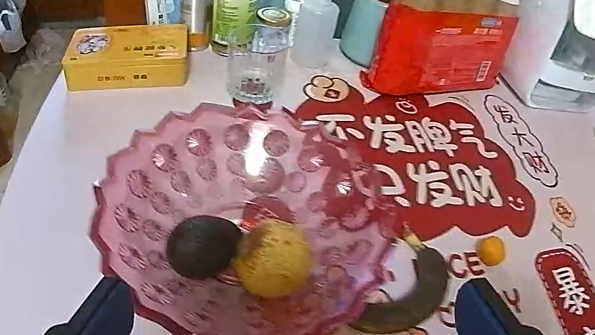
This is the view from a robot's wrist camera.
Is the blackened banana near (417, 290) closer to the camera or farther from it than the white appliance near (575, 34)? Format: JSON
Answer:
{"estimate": "closer"}
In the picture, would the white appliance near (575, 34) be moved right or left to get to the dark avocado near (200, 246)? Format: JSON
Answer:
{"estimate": "left"}
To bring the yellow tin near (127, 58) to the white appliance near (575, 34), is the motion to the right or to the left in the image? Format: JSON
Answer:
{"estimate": "right"}
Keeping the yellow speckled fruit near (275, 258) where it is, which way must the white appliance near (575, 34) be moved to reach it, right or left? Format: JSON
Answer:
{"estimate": "left"}
